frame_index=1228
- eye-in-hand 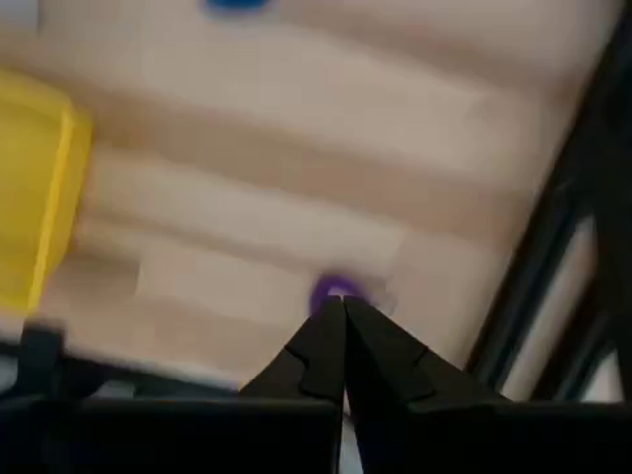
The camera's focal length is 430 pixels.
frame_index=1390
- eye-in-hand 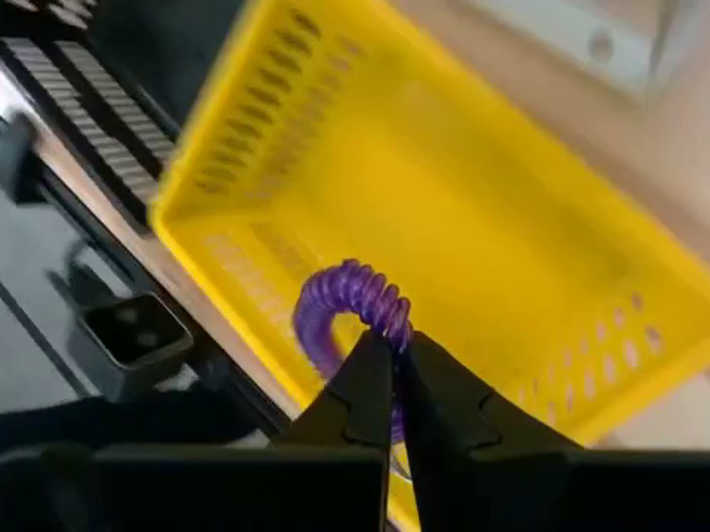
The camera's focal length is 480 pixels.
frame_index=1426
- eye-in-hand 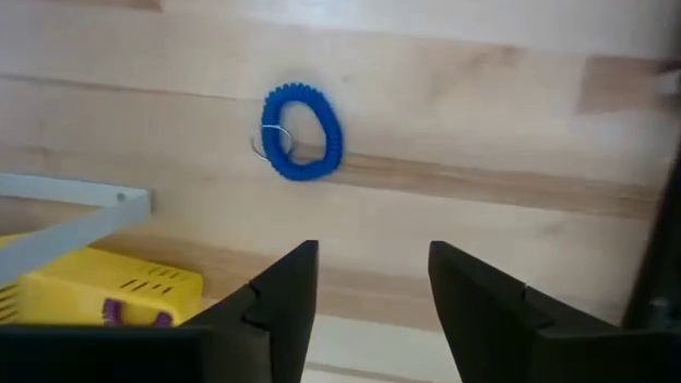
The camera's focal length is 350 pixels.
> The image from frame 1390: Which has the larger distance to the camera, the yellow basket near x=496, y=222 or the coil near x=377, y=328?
the yellow basket
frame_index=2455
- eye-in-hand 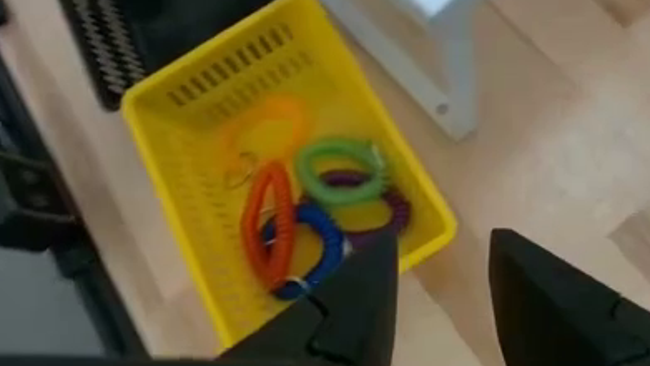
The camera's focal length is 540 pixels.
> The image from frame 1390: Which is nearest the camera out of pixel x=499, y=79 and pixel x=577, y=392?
pixel x=577, y=392
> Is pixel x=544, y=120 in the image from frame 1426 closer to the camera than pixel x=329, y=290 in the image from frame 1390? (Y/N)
N
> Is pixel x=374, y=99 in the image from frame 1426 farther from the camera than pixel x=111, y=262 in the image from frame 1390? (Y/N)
N
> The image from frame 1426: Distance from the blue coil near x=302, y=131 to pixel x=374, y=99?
about 46 mm
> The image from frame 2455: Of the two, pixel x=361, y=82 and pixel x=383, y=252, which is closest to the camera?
pixel x=383, y=252
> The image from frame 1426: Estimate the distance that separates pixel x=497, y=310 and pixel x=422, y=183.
about 148 mm
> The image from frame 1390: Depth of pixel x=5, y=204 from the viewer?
about 1901 mm
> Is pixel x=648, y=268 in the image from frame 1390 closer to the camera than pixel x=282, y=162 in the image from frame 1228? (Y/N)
Y
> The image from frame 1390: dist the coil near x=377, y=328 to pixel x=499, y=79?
about 114 mm
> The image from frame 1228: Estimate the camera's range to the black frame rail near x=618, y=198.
about 215 mm
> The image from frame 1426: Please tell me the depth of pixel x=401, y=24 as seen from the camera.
about 194 mm
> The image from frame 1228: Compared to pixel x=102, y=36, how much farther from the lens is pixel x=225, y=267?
about 45 mm
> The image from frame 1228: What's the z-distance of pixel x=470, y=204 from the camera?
about 267 mm
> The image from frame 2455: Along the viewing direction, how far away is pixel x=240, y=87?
about 317 mm
